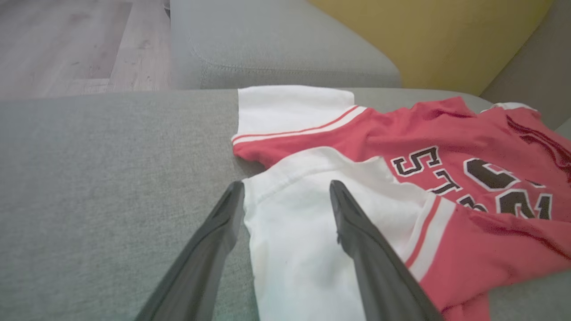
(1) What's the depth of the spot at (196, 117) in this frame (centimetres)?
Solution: 21.0 cm
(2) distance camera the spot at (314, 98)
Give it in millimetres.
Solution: 240 mm
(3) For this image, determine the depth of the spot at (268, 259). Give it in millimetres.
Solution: 119 mm
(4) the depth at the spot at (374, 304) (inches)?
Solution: 2.4 in
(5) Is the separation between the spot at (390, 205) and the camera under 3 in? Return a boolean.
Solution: false
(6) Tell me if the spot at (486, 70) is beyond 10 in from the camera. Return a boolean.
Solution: true
